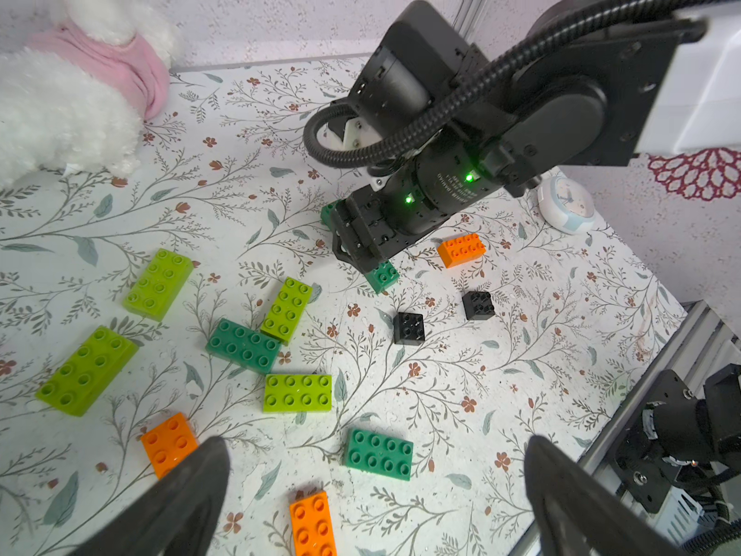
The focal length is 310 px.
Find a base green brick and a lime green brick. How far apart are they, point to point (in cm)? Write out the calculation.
Base green brick: at (71, 390), depth ≈ 25.3 cm
Lime green brick: at (148, 302), depth ≈ 29.7 cm
Offset across the image ≈ 7.2 cm
Depth offset = 29.7 - 25.3 = 4.4 cm
Distance = √(offset across the image² + depth offset²) = √(7.2² + 4.4²) = 8.4 cm
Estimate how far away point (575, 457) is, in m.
0.380
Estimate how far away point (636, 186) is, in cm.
60.2
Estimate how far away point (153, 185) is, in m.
0.374
